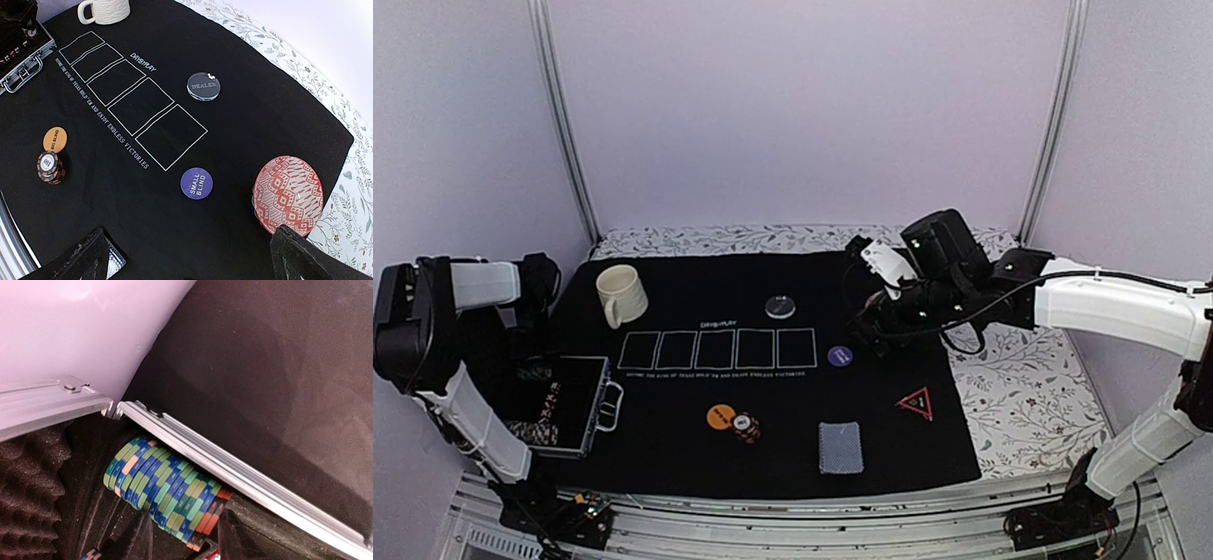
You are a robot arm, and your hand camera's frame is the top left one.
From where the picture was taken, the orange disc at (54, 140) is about 11.2 inches away.
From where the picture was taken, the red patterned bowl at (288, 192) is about 11.0 inches away.
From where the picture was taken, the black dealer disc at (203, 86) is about 13.8 inches away.
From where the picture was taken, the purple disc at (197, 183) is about 11.1 inches away.
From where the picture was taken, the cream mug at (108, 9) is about 14.6 inches away.
